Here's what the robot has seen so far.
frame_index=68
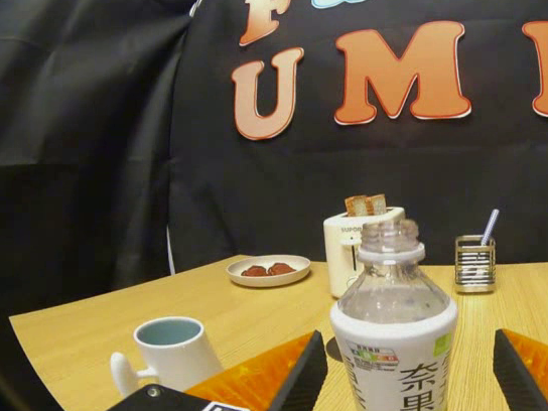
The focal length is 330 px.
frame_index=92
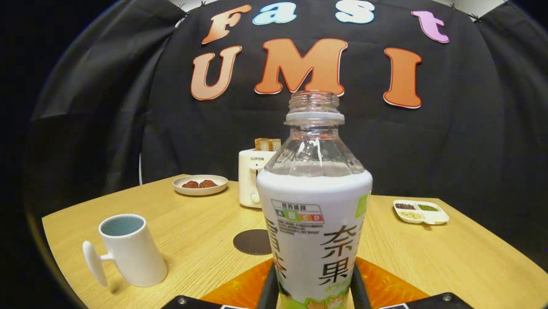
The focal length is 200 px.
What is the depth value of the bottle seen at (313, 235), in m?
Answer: about 0.080 m
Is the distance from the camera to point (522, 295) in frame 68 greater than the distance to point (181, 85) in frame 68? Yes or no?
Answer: no
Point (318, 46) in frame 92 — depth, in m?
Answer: about 0.675 m
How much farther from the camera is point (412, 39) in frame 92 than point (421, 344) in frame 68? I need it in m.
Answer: 0.435 m
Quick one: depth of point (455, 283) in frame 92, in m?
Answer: about 0.134 m
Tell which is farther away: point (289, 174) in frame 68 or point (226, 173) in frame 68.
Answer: point (226, 173) in frame 68
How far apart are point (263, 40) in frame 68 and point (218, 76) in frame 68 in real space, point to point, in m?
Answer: about 0.234 m
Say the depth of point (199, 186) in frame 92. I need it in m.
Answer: about 0.664 m
